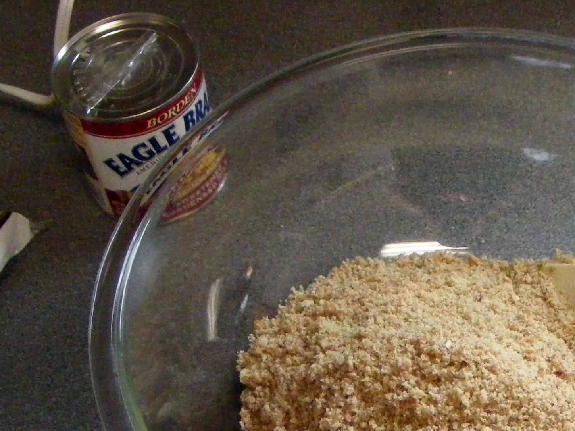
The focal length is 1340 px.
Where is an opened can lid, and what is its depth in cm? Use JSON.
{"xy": [124, 67], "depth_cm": 62.5}
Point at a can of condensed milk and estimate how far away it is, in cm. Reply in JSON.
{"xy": [128, 99], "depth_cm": 61.4}
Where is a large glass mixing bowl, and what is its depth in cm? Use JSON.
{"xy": [485, 197], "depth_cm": 66.5}
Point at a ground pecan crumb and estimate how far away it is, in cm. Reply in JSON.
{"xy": [446, 428], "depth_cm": 55.5}
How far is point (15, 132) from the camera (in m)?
0.71
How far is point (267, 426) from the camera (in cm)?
58.5
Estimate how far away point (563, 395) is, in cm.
57.3
